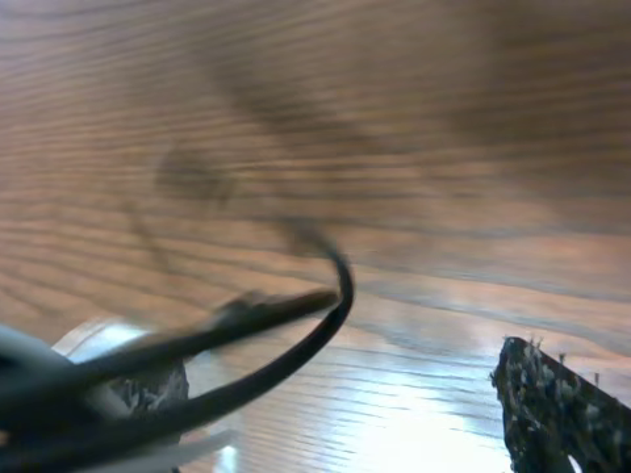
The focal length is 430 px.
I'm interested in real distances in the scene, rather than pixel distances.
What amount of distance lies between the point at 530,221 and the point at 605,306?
4.2 centimetres

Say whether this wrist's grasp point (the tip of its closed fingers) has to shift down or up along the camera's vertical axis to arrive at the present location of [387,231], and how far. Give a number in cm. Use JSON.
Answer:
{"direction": "up", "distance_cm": 3.7}

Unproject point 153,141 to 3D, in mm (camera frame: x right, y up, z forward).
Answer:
(-99, 58, 263)

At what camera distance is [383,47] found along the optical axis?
0.197 metres

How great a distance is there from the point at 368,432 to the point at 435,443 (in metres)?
0.032

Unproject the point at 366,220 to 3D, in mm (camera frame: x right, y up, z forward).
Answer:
(24, 8, 202)

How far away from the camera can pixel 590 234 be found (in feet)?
0.524

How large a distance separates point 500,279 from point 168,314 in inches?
7.36

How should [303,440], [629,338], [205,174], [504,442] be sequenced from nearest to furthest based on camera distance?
[629,338], [504,442], [303,440], [205,174]

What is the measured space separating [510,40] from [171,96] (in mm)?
186

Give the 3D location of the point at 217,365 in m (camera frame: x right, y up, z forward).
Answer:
(-0.055, -0.073, 0.241)

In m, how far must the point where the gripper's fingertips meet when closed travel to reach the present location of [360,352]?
0.112

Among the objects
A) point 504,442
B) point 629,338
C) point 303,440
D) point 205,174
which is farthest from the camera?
point 205,174

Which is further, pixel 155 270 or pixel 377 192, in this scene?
pixel 155 270

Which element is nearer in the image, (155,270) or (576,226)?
(576,226)

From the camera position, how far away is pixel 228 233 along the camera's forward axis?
0.782 feet

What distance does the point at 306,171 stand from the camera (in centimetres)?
21.5

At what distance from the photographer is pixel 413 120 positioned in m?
0.191

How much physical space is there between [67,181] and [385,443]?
0.869 feet

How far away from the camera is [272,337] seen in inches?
8.87

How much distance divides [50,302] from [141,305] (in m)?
0.091

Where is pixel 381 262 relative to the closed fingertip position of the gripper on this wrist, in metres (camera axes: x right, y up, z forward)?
(0.027, 0.022, 0.103)

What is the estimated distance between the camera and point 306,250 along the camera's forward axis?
21.6cm

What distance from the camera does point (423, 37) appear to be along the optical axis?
0.617ft

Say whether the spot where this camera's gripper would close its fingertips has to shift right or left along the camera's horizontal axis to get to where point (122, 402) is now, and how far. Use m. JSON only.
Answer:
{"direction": "left", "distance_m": 0.037}

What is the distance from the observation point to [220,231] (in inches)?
9.47

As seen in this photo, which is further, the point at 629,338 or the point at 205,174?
the point at 205,174
